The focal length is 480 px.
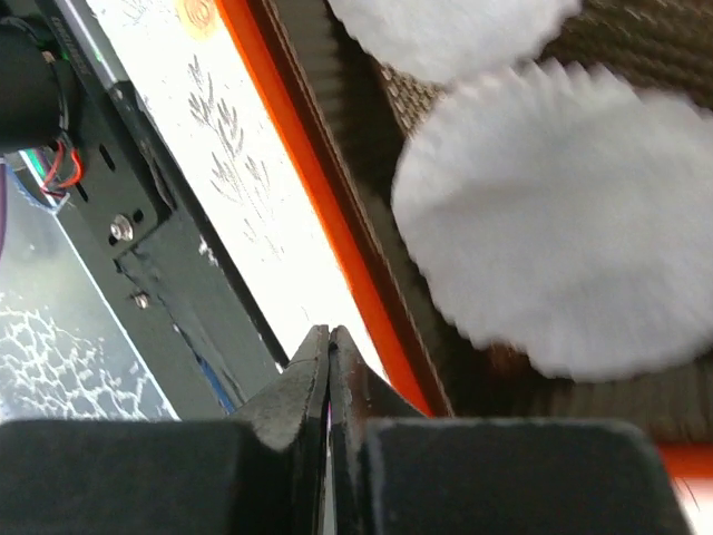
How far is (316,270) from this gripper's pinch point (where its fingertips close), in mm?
75

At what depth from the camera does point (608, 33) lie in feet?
0.426

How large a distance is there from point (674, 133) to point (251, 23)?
0.118 m

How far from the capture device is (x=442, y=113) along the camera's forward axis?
14.1 centimetres

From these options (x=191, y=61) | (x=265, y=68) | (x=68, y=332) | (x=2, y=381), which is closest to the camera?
(x=265, y=68)

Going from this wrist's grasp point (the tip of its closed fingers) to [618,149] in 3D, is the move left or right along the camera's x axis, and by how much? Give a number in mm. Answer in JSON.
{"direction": "right", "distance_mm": 81}

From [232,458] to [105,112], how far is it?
26.4 centimetres

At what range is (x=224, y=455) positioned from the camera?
0.104 ft

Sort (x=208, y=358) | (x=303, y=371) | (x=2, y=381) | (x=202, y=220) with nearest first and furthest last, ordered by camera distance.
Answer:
(x=303, y=371) < (x=202, y=220) < (x=208, y=358) < (x=2, y=381)

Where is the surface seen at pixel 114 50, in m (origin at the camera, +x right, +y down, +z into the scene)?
(-0.122, -0.109, 0.236)

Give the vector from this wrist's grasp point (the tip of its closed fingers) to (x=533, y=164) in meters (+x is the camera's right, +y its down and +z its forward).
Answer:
(0.060, -0.050, -0.005)

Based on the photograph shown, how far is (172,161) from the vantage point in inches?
9.91

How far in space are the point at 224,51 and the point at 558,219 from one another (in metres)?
0.150

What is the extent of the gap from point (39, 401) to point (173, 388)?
249mm

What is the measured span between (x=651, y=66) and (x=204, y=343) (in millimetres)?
248

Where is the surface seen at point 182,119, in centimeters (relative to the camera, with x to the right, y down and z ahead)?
(-8.5, -7.1, 22.9)

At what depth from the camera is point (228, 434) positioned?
0.033m

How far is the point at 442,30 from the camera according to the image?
148 mm

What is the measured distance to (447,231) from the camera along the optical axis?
0.501 ft

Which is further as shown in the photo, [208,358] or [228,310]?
[208,358]

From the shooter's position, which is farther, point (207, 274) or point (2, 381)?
point (2, 381)

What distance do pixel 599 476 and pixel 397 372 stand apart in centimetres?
12.4

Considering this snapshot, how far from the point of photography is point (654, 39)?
12.6 cm

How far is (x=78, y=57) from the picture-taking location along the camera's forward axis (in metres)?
0.244

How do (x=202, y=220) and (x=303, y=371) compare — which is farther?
(x=202, y=220)

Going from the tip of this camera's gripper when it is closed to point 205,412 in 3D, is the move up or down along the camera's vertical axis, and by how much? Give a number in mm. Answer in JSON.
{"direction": "down", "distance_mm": 75}

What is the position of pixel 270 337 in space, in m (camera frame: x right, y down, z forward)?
(-0.046, 0.037, 0.255)
